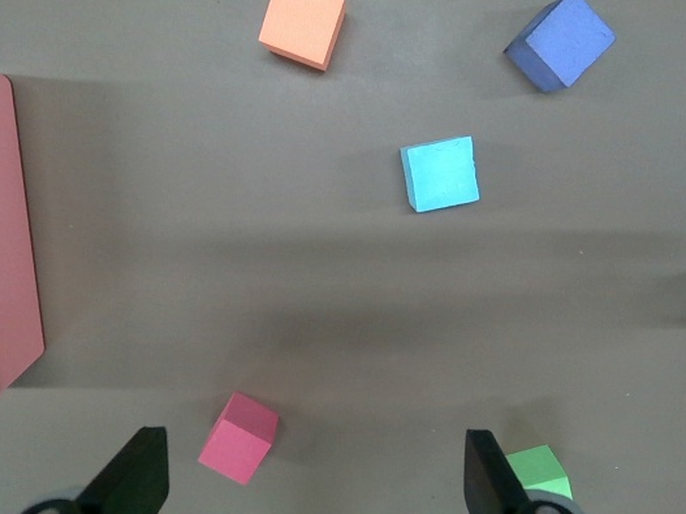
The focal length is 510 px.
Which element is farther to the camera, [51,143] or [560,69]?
[51,143]

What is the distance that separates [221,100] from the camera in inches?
19.86

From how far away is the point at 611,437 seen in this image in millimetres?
595

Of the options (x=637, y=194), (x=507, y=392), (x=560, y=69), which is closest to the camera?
(x=560, y=69)

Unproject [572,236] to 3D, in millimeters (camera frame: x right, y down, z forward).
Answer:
(246, -22, 537)

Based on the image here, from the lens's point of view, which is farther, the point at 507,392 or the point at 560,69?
the point at 507,392

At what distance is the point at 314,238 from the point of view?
538mm

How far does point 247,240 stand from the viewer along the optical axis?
0.539m

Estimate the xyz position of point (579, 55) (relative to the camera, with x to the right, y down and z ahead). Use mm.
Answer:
(209, -178, 436)

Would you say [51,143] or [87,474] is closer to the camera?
[51,143]

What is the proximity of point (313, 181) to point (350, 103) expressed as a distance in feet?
0.287

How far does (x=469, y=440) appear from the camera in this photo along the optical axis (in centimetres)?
14.8

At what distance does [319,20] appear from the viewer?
0.430 meters

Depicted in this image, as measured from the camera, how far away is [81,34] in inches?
19.27

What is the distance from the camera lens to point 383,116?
0.508 metres

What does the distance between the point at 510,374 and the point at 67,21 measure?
0.593 metres

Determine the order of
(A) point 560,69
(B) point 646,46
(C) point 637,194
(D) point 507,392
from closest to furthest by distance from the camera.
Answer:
(A) point 560,69, (B) point 646,46, (C) point 637,194, (D) point 507,392

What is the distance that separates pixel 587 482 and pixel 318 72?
0.571 metres

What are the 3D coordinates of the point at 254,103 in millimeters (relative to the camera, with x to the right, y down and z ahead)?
(-89, -154, 505)

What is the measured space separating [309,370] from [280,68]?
32.5 centimetres

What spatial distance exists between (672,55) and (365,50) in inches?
12.12

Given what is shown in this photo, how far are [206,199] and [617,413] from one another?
0.529 metres

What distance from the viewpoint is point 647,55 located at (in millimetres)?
493
